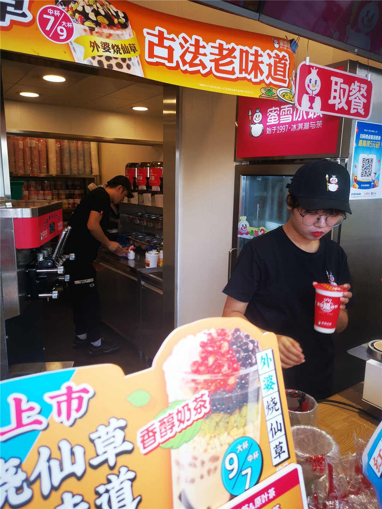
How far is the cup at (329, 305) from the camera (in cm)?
115.0
